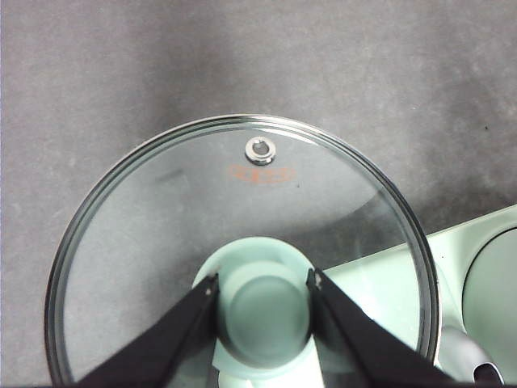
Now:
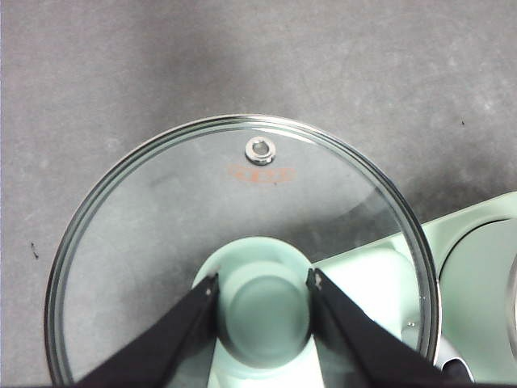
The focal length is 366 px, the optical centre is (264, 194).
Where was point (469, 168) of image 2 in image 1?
[493, 173]
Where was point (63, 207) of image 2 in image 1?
hidden
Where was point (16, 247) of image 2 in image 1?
[44, 244]
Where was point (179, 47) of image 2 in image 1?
[205, 48]
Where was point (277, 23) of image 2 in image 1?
[302, 26]
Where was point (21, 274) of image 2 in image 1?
[48, 270]
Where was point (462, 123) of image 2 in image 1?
[486, 128]
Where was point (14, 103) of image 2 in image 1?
[43, 102]
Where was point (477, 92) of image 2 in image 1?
[501, 97]
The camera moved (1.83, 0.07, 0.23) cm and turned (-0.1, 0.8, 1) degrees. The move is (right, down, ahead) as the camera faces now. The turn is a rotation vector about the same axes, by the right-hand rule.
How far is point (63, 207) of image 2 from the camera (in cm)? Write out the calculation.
Same point in image 1: hidden, so can't triangulate
Depth ≈ 34.7 cm
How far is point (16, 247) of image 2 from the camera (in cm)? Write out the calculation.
Same point in image 1: (44, 244)
Lens distortion: small
Corrected for the turn = (44, 244) rotated by (0.1, -0.8, -1) degrees = (38, 248)
Parallax in x = 38 − 16 = 22 px
Pixels from centre = 38 − 264 = -226 px
Depth = (focal length × move right − pixels from centre × move ahead) / parallax = (366 × 1.83 − (-226) × 0.23) / 22 = (669.78 − (-51.98)) / 22 = 721.76 / 22 = 32.8 cm
